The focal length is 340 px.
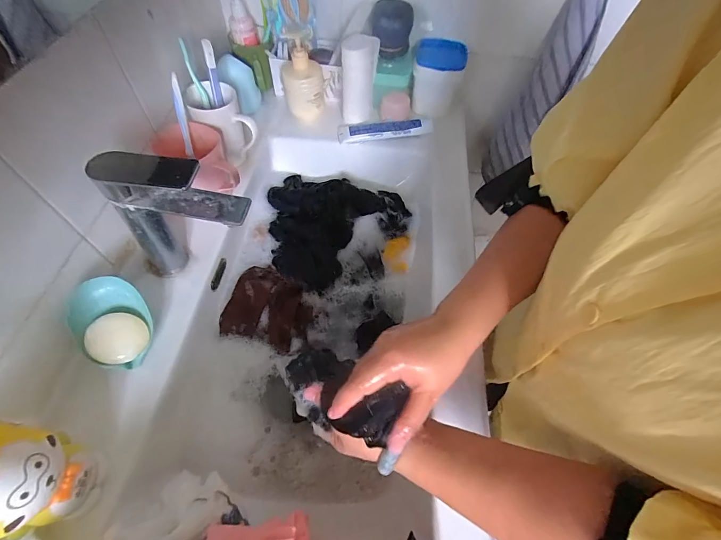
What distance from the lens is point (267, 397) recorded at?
0.479 metres

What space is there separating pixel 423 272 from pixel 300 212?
248 millimetres

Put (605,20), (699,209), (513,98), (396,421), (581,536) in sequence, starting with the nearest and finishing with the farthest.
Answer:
(699,209) < (581,536) < (396,421) < (605,20) < (513,98)

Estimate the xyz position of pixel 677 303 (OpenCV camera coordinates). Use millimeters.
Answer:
(160, 17, 173)

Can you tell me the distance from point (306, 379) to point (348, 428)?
9.3 centimetres

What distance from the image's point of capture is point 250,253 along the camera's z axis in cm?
58.5

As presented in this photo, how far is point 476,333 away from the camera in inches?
12.37

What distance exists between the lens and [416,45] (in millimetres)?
688

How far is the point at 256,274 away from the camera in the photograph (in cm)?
55.5

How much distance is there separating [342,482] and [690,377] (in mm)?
379

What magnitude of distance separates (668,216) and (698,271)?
0.032 m

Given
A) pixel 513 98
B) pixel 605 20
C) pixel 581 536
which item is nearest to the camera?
pixel 581 536

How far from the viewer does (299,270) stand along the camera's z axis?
1.839 feet

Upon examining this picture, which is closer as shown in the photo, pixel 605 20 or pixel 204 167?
pixel 204 167

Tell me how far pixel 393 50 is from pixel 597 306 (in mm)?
612

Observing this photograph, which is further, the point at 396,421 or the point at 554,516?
the point at 396,421

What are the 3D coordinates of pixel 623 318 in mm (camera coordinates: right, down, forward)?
(147, 27, 192)

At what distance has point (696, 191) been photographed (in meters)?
0.169

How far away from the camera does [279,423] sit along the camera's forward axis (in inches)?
18.20

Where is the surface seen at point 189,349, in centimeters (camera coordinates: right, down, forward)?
(-23.4, 10.9, 46.8)

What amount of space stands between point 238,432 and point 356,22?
28.79 inches

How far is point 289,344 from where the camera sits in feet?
1.650
